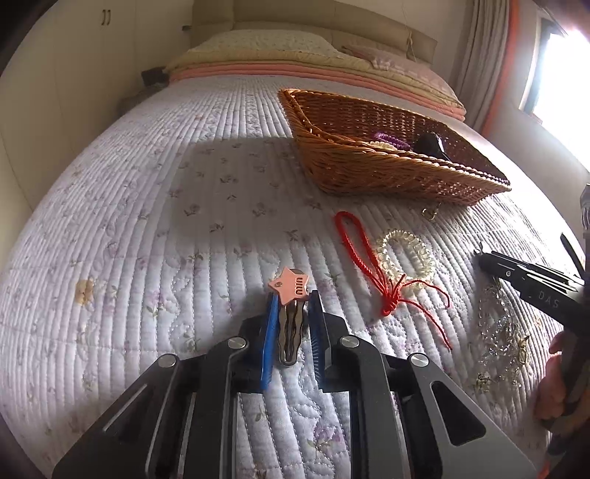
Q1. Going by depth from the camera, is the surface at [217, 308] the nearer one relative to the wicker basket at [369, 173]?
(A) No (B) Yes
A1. (B) Yes

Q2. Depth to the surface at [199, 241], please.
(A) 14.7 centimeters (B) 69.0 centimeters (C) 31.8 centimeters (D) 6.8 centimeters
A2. (A) 14.7 centimeters

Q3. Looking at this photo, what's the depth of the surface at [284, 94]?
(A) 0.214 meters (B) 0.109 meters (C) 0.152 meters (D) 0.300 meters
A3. (A) 0.214 meters

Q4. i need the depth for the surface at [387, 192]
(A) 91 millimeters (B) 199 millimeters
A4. (B) 199 millimeters

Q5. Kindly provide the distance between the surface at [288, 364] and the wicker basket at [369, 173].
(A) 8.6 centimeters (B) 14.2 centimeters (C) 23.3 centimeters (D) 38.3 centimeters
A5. (B) 14.2 centimeters

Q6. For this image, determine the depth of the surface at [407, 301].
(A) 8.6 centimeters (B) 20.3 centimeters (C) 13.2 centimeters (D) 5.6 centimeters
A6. (C) 13.2 centimeters

